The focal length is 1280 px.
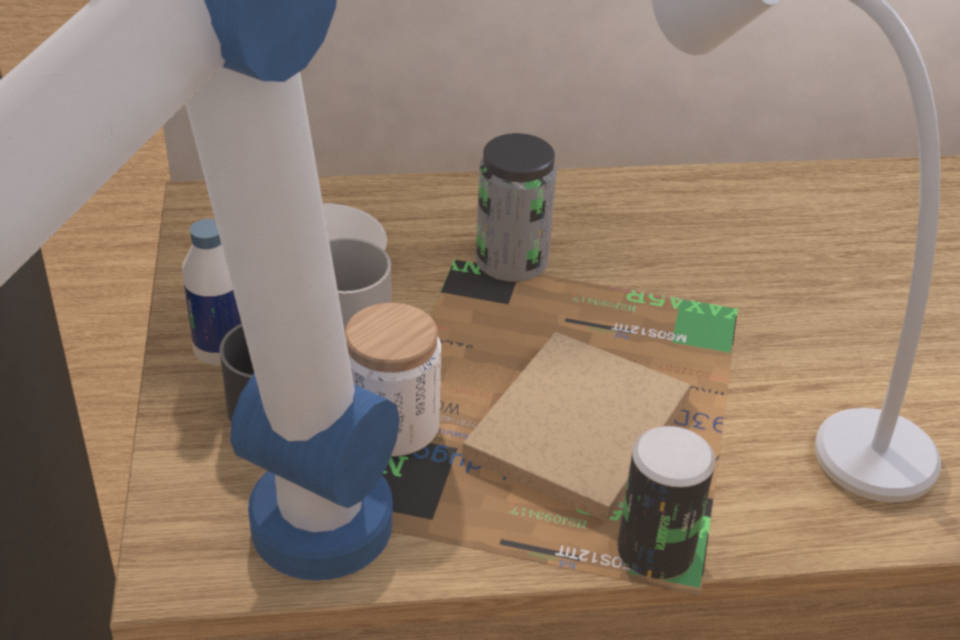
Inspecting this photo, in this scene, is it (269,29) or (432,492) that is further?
(432,492)

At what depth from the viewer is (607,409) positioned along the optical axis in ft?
3.923

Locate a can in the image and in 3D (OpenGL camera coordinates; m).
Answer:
(665, 502), at (0.146, -0.144, -1.004)

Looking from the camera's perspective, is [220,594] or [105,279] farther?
[105,279]

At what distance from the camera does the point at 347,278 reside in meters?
1.306

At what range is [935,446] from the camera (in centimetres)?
118.4

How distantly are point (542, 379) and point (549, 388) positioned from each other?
0.014 metres

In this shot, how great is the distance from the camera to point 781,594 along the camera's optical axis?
109.4 centimetres

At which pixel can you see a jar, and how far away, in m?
(399, 367), 1.095 m

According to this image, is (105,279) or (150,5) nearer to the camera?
(150,5)

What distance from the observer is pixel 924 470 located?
1154 mm

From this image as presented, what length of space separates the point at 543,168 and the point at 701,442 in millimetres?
381

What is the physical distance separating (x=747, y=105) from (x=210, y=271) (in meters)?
0.795

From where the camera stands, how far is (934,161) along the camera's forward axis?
3.288ft

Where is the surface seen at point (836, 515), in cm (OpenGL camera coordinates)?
(31.6, -17.3, -113.2)

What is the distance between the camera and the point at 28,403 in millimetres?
1448

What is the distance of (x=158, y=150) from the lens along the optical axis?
314.6 centimetres

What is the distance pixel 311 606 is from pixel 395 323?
255 millimetres

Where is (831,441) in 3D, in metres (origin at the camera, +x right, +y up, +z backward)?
(0.325, -0.112, -1.178)
